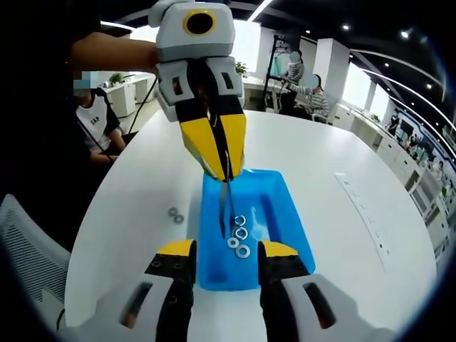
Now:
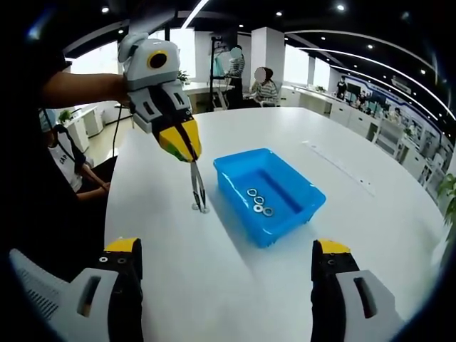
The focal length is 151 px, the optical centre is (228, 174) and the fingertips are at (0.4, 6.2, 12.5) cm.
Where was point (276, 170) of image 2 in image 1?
[280, 202]
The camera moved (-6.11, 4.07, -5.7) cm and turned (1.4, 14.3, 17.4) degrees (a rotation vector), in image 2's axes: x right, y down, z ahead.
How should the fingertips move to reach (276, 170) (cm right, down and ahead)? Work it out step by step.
Match in image 1: (280, 202)
Lens distortion: small
Corrected for the turn = (280, 202) rotated by (-1.4, -14.3, -17.4) degrees = (247, 194)
Shift in x = 247 − 276 = -29 px
Pixels from centre = 247 − 228 = 19 px
Depth = (focal length × move right − pixels from centre × move ahead) ÷ shift = (151 × (-6.11) − 19 × (-5.7)) ÷ (-29) = (-922.61 − (-108.3)) ÷ (-29) = -814.31 ÷ (-29) = 28.1 cm
Right of the camera ≈ 9.3 cm
Down from the camera ≈ -0.7 cm
From the fingertips = (right, down, depth) − fingertips = (9.3, -0.7, 28.1) − (0.4, 6.2, 12.5) = (8.9, -6.9, 15.6) cm
If I closed now, would that point be between the fingertips? no
